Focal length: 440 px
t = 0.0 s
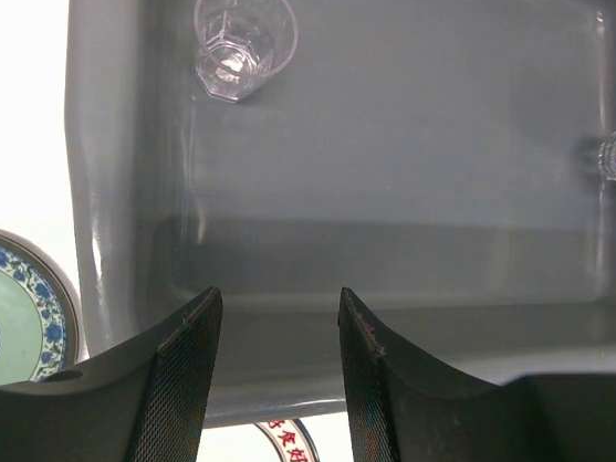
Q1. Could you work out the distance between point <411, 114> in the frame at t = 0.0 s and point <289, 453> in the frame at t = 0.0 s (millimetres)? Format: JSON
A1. {"estimate_mm": 300}

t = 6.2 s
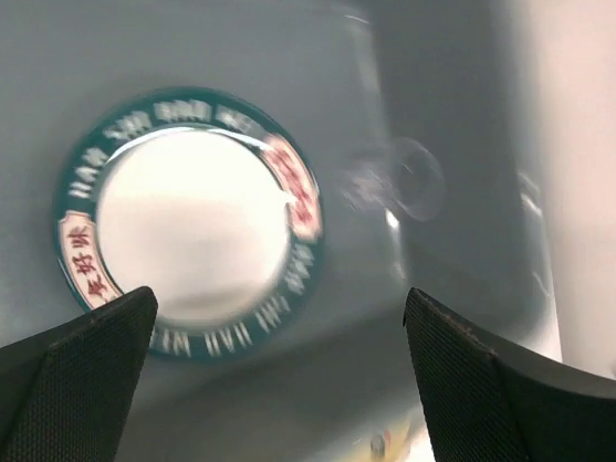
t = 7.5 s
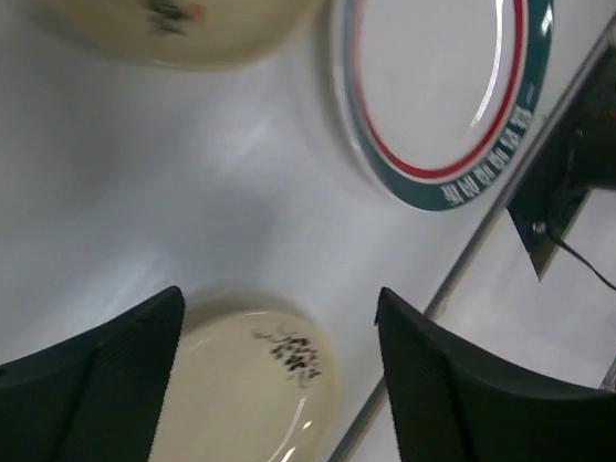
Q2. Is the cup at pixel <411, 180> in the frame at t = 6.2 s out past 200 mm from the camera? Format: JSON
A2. {"estimate": true}

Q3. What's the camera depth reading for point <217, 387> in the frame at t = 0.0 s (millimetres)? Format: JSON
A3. {"estimate_mm": 187}

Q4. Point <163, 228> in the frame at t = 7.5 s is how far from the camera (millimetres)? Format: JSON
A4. {"estimate_mm": 200}

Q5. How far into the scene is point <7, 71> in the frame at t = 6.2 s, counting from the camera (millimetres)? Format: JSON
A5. {"estimate_mm": 277}

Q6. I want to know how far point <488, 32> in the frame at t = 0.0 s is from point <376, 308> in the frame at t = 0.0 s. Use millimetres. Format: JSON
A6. {"estimate_mm": 284}

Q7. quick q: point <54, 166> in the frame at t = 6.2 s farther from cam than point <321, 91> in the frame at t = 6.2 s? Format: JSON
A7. {"estimate": false}

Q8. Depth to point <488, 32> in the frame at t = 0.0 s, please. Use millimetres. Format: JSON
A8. {"estimate_mm": 422}

